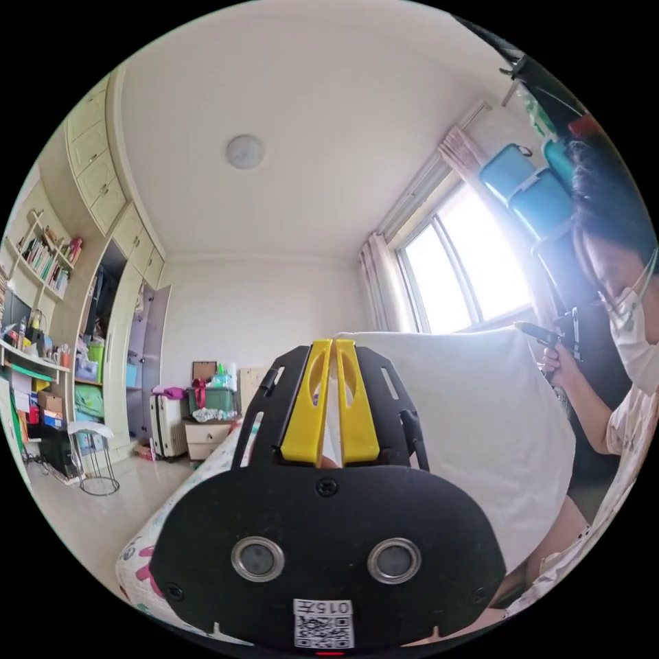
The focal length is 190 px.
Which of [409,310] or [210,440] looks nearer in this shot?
[210,440]

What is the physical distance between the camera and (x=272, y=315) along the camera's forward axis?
4.087m

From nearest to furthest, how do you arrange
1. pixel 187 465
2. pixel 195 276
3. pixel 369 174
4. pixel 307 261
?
pixel 187 465 < pixel 369 174 < pixel 195 276 < pixel 307 261

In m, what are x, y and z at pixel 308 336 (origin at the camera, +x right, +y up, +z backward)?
(-0.532, -0.001, -4.146)

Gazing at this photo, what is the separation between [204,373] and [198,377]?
166 millimetres

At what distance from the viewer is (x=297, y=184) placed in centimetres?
287.3

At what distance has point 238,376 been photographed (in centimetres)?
343.7

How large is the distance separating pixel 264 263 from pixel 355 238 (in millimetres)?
2352

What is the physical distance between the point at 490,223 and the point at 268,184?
12.941ft

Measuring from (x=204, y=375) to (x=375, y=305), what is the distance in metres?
3.847

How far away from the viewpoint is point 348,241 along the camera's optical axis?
4.489 m

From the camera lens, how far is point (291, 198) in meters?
3.156

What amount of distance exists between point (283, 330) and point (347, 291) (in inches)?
77.43

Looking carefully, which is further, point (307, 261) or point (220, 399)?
point (307, 261)

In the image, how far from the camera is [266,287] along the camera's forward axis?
167.76 inches

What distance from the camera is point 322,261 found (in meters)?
5.031

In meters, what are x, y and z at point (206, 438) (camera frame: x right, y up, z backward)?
(-1.869, -1.506, -2.232)

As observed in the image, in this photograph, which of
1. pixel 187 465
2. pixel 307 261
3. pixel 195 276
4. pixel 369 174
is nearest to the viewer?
pixel 187 465

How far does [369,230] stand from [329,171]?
182.9 centimetres

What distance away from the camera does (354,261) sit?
525.8 cm

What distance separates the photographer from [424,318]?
364.3 centimetres

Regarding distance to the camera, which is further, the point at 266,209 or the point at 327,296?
the point at 327,296

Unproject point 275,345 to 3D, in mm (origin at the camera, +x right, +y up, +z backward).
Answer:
(-1196, -201, -3897)
